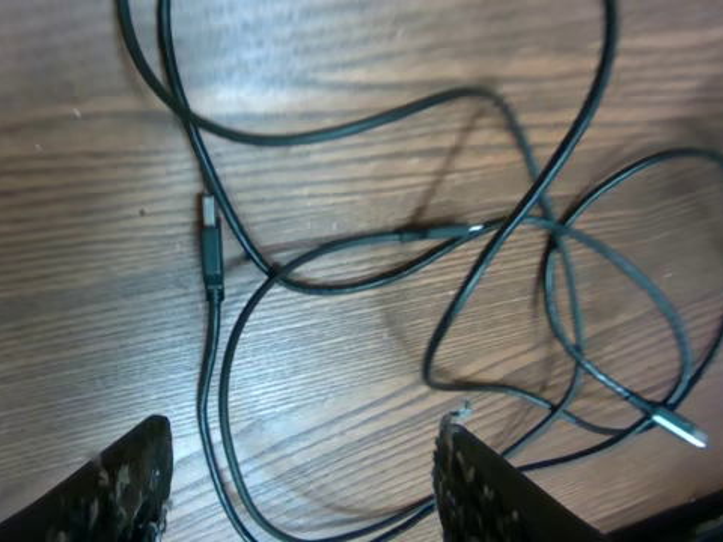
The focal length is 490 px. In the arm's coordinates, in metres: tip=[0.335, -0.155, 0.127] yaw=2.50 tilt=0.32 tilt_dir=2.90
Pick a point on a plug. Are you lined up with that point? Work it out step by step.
Plug: at (211, 247)
Going straight down, the gripper lands at: (223, 254)
Offset right in the image ~ -0.005 m
Offset up in the image ~ 0.003 m
Image right, in the arm's axes = (cos(yaw), sin(yaw)) = (cos(2.50), sin(2.50)) = (-0.801, 0.598)
Image up, in the arm's axes = (-sin(yaw), cos(yaw)) = (-0.598, -0.801)
Move = offset right * image right + offset up * image up = -0.005 * (-0.801, 0.598) + 0.003 * (-0.598, -0.801) = (0.002, -0.005) m
Target = tip + move = (0.335, -0.155) + (0.002, -0.005) = (0.337, -0.160) m
Length of the move = sqrt(0.002**2 + (-0.005)**2) = 0.005 m
Lined up (within 0.02 m)? 0.005 < 0.02, so yes
